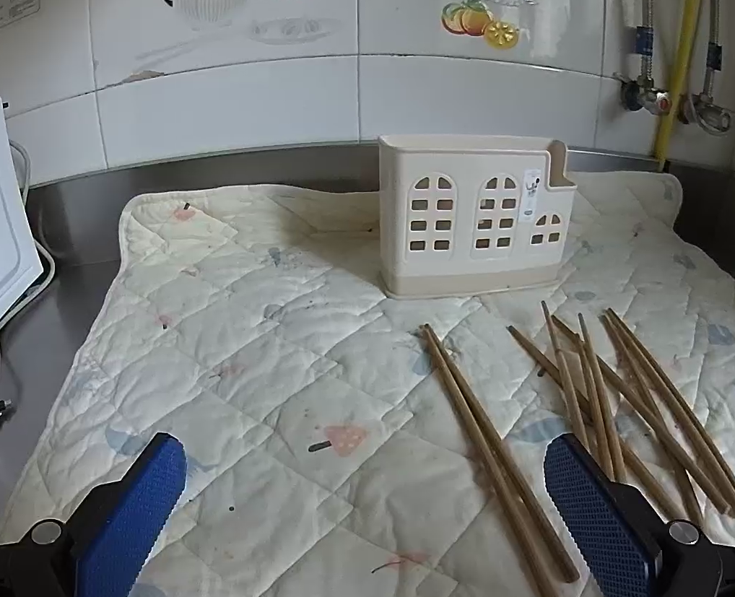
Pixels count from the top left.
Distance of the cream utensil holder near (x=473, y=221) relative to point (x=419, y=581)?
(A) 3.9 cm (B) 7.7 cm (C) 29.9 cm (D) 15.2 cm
(C)
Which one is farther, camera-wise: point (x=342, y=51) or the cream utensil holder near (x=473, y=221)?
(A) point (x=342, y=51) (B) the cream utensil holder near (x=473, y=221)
(A)
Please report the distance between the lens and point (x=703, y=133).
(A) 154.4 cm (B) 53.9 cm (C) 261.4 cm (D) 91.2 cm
(B)
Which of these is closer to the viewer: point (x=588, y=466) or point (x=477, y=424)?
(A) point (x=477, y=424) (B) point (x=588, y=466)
(B)
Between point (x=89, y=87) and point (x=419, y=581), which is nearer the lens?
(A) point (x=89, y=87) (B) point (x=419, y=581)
(B)
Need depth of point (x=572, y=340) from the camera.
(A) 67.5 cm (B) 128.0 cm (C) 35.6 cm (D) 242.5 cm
(C)
